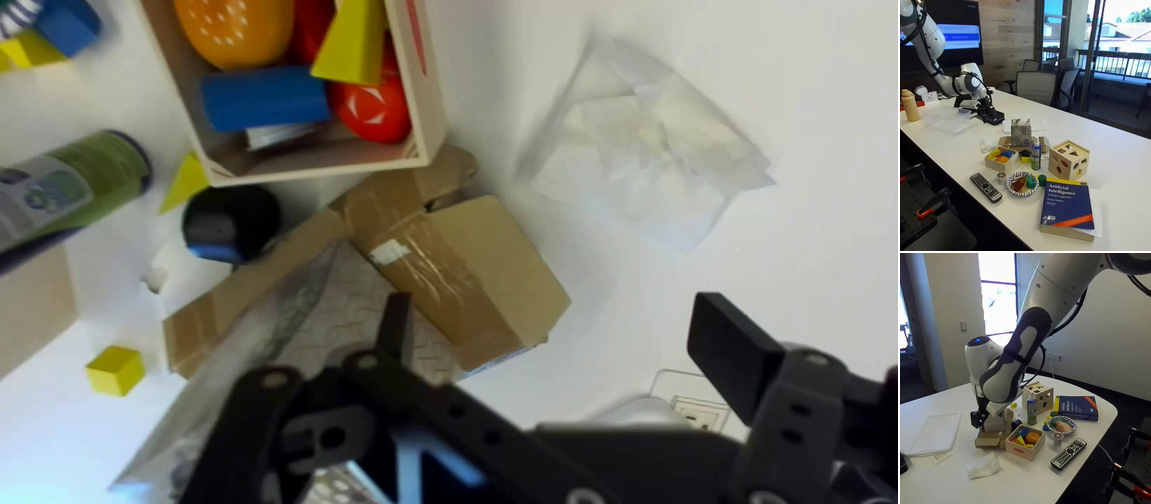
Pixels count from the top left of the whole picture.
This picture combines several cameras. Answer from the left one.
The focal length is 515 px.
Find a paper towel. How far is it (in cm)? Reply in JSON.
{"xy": [645, 147], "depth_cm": 30.3}
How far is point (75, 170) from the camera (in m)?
0.308
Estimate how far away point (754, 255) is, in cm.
32.6
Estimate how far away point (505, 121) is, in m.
0.309
